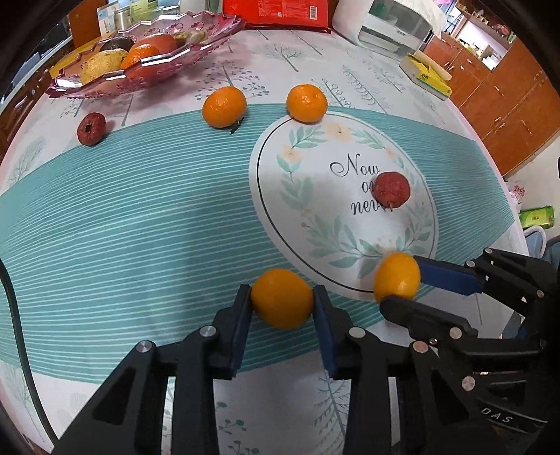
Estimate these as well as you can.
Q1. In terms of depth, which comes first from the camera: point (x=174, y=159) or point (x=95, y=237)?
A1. point (x=95, y=237)

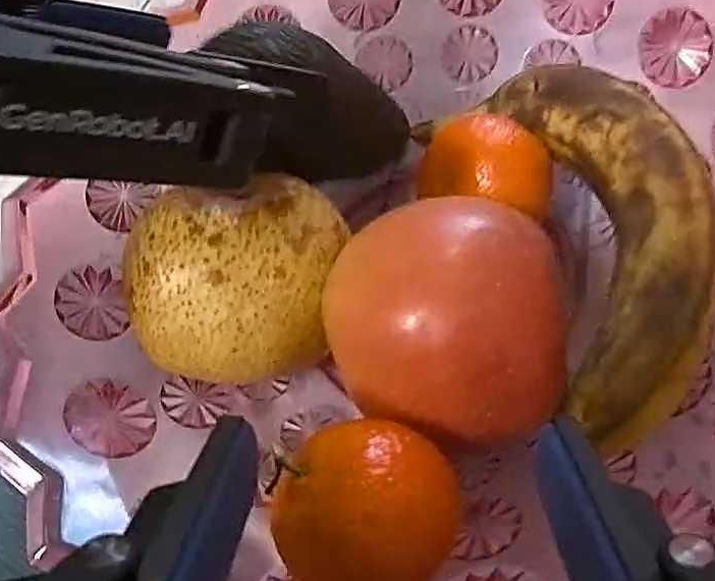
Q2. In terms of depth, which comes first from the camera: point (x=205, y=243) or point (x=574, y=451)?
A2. point (x=574, y=451)

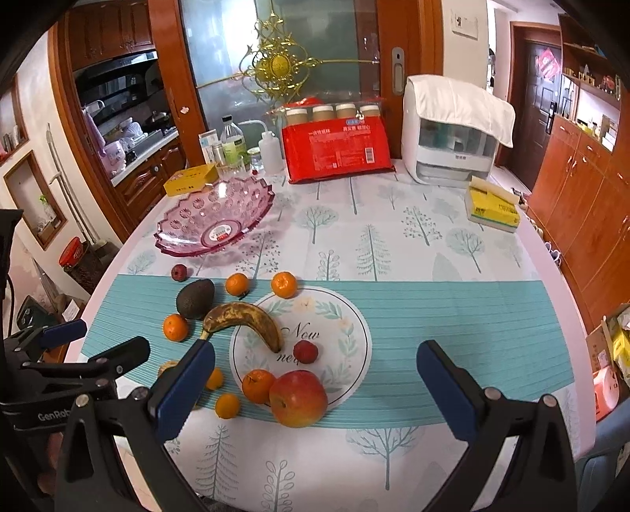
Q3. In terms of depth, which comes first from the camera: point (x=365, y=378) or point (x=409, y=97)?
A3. point (x=365, y=378)

